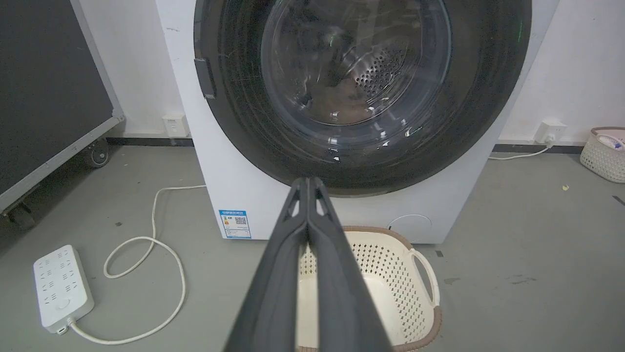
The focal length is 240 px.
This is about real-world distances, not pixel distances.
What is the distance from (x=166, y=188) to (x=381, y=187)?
790 mm

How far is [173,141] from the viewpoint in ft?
3.688

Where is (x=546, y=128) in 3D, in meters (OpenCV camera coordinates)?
(1.035, -0.184, 0.998)

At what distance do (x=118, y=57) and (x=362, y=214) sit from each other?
1.100m

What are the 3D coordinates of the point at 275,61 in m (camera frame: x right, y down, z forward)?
(-0.062, -0.189, 0.411)

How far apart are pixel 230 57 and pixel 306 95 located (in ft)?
0.504

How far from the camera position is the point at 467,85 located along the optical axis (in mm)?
368

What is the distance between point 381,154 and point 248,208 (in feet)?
1.113

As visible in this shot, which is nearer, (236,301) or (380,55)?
(380,55)

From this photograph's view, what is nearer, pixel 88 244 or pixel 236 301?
pixel 236 301

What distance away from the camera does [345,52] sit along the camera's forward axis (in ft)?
1.378

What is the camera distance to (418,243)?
0.654 meters

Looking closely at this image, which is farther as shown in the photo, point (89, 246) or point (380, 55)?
point (89, 246)

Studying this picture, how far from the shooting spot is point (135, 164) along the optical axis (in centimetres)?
101.9

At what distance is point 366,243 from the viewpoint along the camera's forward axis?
555 millimetres

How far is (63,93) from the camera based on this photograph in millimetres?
765

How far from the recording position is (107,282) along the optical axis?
58.5 cm

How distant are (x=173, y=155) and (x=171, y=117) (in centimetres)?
17.1

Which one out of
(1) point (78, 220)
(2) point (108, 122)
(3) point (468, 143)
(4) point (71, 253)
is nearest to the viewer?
(3) point (468, 143)

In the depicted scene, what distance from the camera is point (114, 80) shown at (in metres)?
0.964

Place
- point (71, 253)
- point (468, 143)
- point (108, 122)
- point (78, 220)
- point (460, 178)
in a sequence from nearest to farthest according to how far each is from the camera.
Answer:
point (468, 143) < point (460, 178) < point (71, 253) < point (78, 220) < point (108, 122)

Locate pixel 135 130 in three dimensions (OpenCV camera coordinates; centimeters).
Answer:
(-82.7, -19.0, 110.0)

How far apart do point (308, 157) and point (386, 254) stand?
30.1 cm
